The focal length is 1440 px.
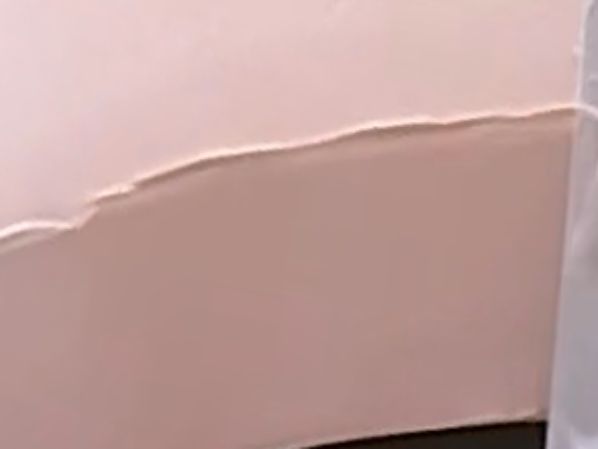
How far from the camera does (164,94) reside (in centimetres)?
30.5

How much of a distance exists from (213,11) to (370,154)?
0.044m

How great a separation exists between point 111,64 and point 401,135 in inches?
2.57

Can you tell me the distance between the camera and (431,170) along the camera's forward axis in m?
0.291

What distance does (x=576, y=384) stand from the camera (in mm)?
280

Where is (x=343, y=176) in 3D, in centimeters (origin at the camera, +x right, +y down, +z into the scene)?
(0.9, -1.0, 29.5)

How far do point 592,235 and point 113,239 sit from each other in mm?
104

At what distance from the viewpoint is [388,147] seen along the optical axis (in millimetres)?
291

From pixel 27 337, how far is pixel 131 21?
7.7cm

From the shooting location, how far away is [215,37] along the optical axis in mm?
299

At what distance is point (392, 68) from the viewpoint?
29.0cm

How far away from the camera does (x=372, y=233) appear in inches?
11.73

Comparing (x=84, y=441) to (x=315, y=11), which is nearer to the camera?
(x=315, y=11)

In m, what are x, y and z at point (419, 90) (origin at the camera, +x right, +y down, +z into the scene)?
(0.024, -0.027, 0.288)

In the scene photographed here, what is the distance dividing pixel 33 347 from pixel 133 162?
2.06 inches

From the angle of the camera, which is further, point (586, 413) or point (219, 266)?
point (219, 266)

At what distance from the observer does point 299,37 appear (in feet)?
0.967

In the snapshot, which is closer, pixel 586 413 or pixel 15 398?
pixel 586 413

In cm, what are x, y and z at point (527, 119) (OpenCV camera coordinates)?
(4.5, -2.1, 28.3)

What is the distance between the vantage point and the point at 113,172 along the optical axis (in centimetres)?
31.1
